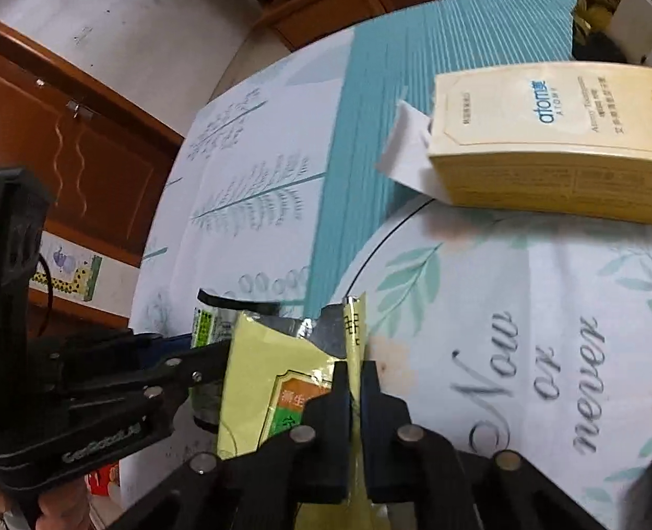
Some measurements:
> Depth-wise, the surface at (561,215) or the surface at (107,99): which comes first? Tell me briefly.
That would be the surface at (561,215).
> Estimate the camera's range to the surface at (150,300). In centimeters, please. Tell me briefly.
I'd say 26.9 centimeters.
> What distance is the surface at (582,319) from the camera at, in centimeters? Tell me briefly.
Roughly 8.8 centimeters.
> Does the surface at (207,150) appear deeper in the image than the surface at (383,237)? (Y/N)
Y
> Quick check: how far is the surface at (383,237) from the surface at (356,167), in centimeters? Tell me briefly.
I get 5.0 centimeters.
